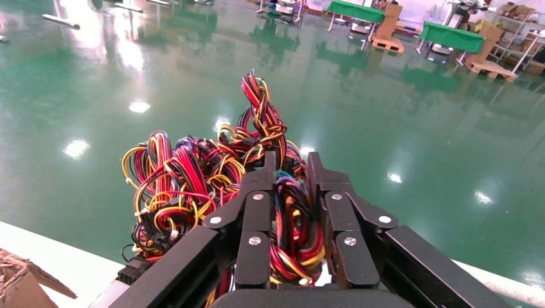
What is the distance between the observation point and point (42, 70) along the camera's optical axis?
97.29 inches

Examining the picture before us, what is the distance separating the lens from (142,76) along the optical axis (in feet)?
8.86

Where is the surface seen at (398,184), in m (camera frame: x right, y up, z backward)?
(0.947, -0.210, -2.143)

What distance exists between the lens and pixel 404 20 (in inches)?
247.98

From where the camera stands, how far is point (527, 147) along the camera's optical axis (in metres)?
3.00

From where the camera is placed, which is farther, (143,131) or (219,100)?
(219,100)

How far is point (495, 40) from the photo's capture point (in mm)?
5363

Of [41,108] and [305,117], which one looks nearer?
[41,108]

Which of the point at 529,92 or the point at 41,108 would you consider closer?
the point at 41,108

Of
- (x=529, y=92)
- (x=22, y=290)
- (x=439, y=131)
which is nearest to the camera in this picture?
(x=22, y=290)

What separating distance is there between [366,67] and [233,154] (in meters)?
4.25

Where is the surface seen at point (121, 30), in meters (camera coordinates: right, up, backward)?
(-1.928, 1.596, -3.494)

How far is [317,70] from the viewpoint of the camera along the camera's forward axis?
3671 mm

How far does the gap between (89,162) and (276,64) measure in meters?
2.51

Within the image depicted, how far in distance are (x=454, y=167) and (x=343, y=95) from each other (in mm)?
1359

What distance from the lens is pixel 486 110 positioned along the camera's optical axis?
12.092 feet

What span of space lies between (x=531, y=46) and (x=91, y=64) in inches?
302.76

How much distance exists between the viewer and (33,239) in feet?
1.93

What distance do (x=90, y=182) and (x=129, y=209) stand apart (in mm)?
323

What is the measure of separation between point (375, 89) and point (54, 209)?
3.38 m

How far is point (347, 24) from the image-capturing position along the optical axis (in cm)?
597.6

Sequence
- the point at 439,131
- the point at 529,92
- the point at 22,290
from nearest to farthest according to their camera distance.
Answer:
the point at 22,290
the point at 439,131
the point at 529,92

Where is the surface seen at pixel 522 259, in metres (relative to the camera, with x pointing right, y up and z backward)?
(1.577, -0.653, -1.771)
